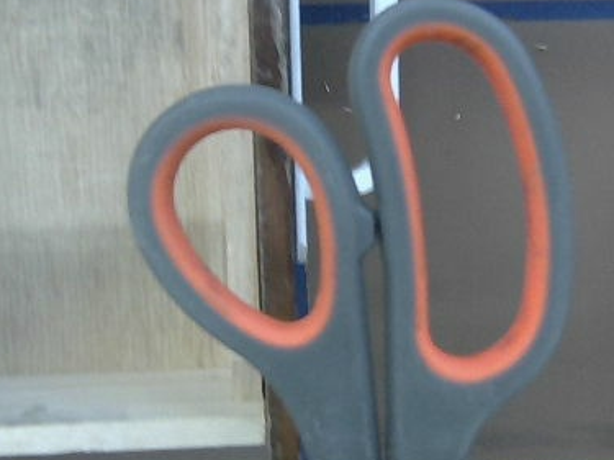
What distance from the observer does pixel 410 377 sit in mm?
140

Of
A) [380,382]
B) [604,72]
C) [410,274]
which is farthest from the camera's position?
[604,72]

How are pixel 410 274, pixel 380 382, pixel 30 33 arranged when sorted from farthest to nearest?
pixel 30 33 → pixel 380 382 → pixel 410 274

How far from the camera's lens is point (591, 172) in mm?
382

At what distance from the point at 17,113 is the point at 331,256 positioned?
6.80 inches

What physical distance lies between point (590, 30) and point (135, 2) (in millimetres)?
228

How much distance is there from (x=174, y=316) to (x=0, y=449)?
0.073m

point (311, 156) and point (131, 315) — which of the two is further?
point (131, 315)

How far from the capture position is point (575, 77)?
1.237 ft

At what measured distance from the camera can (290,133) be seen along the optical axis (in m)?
0.140

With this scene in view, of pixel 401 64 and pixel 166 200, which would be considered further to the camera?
pixel 401 64

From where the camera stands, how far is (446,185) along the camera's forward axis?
387mm

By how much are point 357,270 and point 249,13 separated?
0.098 m

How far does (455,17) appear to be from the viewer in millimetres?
140

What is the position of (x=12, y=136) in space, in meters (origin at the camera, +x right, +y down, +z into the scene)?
(-0.103, -0.033, 0.268)

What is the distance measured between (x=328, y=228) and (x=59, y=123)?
0.163 meters

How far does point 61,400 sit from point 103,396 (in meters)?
0.014

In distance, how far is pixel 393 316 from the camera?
140 mm

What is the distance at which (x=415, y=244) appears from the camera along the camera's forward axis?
0.139 m

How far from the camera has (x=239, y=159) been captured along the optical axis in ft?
0.823

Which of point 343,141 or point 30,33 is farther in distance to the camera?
point 343,141

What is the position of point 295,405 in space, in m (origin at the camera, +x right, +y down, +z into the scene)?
(-0.002, 0.033, 0.142)

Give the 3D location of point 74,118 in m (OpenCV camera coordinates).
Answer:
(-0.081, -0.039, 0.269)
